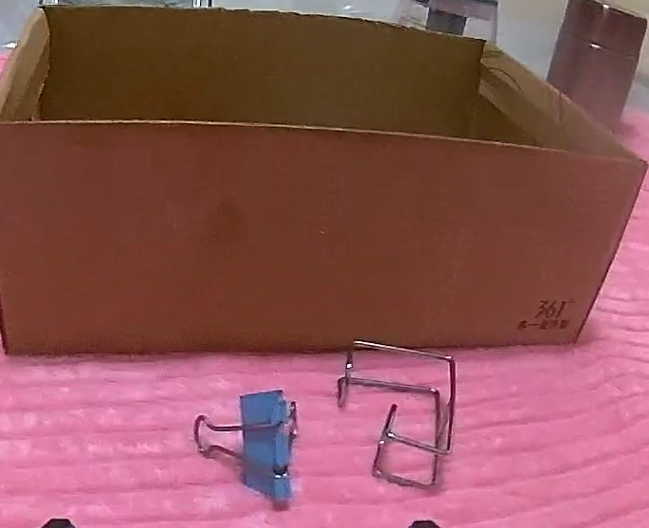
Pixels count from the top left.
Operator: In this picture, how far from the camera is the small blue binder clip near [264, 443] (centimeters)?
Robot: 27.9
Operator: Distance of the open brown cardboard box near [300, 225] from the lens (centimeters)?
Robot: 32.7
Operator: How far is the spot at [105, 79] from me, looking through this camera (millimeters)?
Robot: 471
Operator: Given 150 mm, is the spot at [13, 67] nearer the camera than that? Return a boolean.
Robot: false
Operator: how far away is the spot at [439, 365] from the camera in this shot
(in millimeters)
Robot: 385
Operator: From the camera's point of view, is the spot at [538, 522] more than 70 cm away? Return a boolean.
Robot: false
